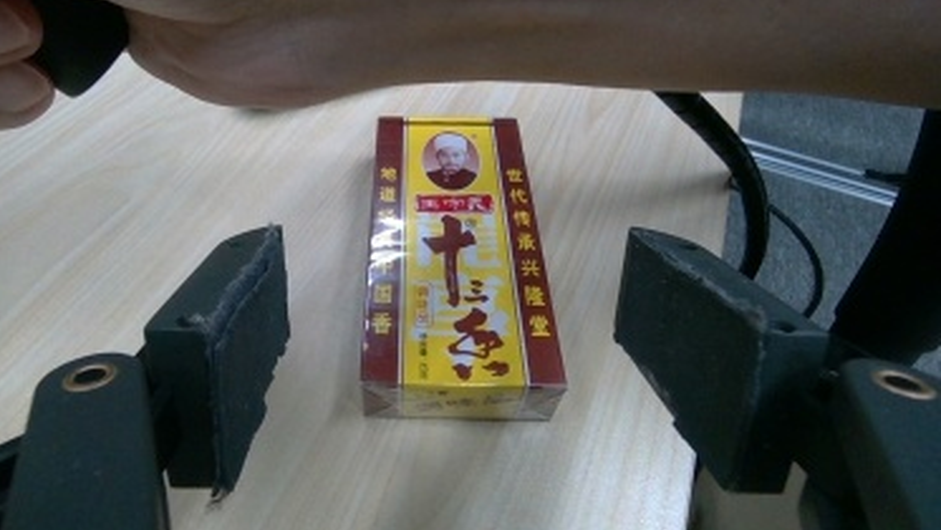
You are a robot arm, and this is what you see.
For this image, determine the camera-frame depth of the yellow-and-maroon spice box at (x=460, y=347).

Roughly 6.3 inches.

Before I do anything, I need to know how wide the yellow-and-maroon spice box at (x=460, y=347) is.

Roughly 2.2 inches.

